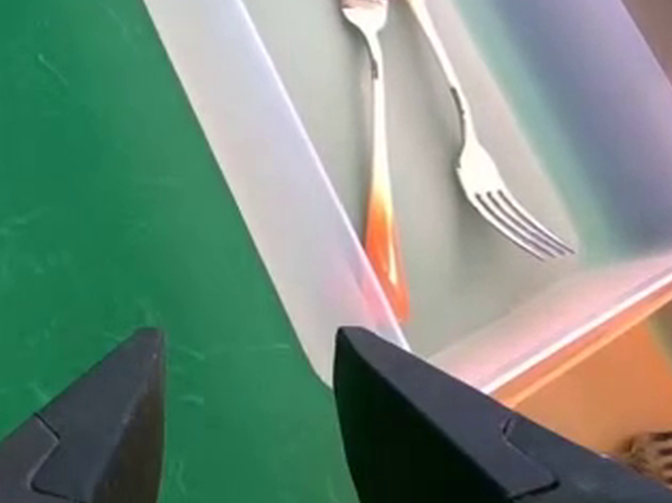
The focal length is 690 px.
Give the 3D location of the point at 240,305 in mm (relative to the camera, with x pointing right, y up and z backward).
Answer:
(-37, -21, -262)

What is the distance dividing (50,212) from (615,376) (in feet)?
0.86

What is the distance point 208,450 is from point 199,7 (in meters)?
0.16

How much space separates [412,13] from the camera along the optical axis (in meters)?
0.36

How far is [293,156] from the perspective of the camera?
8.79 inches

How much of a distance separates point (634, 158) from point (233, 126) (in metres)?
0.19

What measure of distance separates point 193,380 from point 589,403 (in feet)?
0.61

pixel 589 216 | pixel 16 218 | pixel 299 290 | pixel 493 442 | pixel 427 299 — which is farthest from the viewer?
pixel 589 216

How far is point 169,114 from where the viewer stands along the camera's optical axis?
10.68 inches

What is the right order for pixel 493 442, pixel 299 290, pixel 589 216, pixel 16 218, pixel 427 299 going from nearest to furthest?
pixel 493 442 < pixel 16 218 < pixel 299 290 < pixel 427 299 < pixel 589 216

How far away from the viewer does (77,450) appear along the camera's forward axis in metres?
0.06

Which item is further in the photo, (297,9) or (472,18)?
(472,18)

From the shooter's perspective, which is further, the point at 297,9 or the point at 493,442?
the point at 297,9

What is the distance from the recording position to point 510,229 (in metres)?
0.33

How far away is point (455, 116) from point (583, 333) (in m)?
0.14

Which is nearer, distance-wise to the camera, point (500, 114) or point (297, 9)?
point (297, 9)

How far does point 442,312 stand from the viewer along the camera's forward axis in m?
0.31

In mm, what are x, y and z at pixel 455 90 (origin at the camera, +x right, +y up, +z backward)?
(55, 77, -347)

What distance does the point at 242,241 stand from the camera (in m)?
0.27

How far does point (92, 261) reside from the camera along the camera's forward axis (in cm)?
23.8

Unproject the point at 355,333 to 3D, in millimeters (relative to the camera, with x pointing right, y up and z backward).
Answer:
(2, -12, -106)

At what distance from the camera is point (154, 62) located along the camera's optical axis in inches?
10.82

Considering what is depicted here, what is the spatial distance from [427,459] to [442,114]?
28.4 cm
